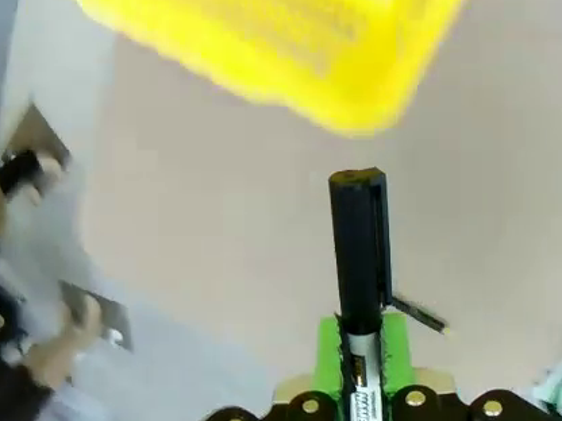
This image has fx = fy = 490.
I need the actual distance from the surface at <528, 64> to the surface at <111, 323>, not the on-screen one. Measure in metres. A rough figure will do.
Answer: Measured point to point, the surface at <528, 64> and the surface at <111, 323> are 2.14 m apart.
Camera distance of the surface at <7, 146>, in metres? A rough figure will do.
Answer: Measured from the camera, the surface at <7, 146> is 1.87 m away.
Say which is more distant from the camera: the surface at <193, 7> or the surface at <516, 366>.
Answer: Looking at the surface at <193, 7> and the surface at <516, 366>, the one further back is the surface at <516, 366>.
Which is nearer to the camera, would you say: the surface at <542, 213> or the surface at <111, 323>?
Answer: Measured from the camera, the closer of the surface at <542, 213> and the surface at <111, 323> is the surface at <542, 213>.
